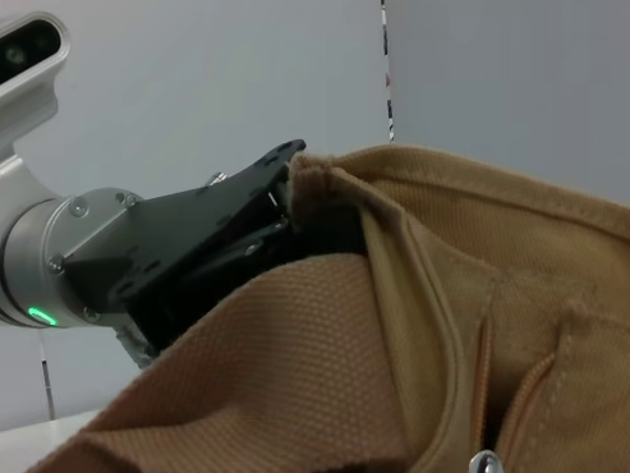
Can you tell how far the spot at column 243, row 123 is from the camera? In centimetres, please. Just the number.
80.7
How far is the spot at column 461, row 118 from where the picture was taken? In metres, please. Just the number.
0.753
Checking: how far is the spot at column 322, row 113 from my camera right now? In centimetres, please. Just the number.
83.8
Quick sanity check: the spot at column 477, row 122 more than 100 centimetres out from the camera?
nope
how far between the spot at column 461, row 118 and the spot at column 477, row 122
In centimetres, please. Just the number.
2.5
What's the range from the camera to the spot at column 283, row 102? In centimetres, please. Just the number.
81.9
